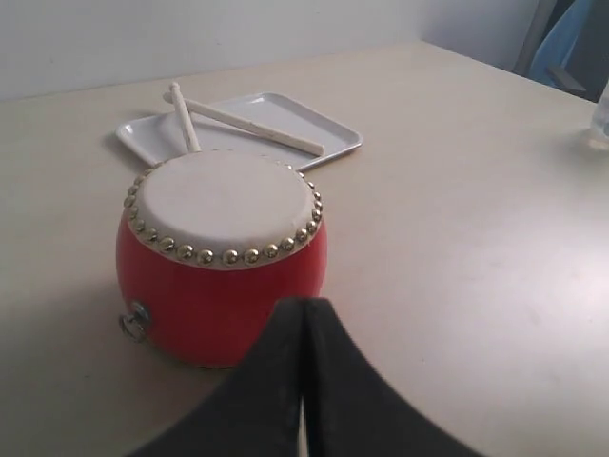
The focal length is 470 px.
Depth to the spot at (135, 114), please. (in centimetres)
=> around 60.8 centimetres
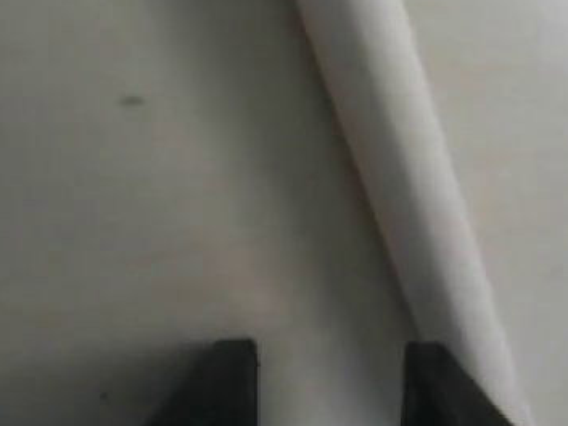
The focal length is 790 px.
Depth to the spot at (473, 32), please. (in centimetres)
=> around 11.2 centimetres
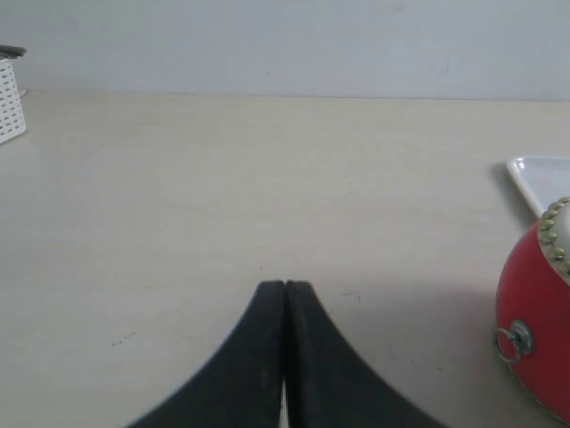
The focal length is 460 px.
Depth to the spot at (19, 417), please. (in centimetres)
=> around 28.1 centimetres
